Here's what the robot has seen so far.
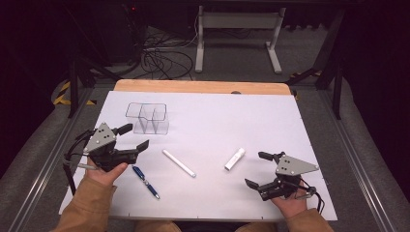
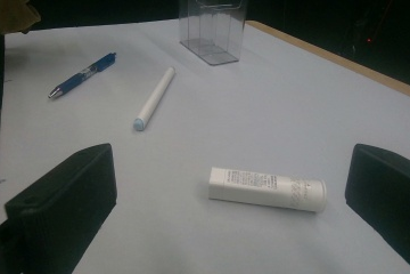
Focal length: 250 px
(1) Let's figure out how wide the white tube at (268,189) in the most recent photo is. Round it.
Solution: about 1 in
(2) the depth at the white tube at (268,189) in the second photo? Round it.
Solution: about 7 in
